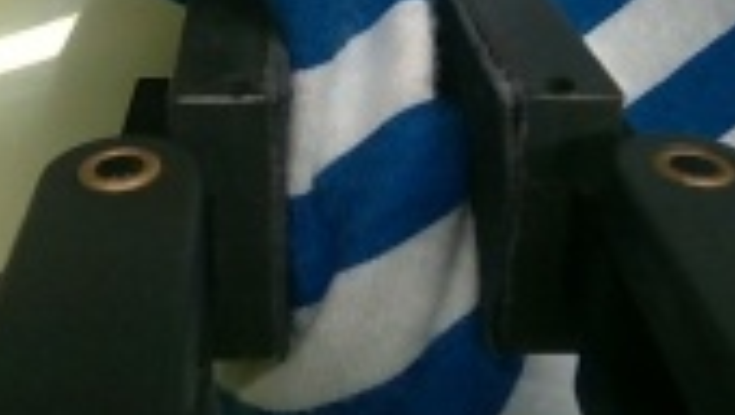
(1) Distance of point (667, 239) from the lens, in cm? Number only.
Solution: 6.9
(2) What depth does the camera see point (88, 92) at, in cm? Number only.
Solution: 16.5
(3) Point (598, 300) — depth, in cm? Number only.
Solution: 8.2
(4) Point (585, 317) is how far from the camera, in cm? Number only.
Solution: 8.5
(5) Depth reading at point (75, 175), in cm? Number only.
Solution: 7.4
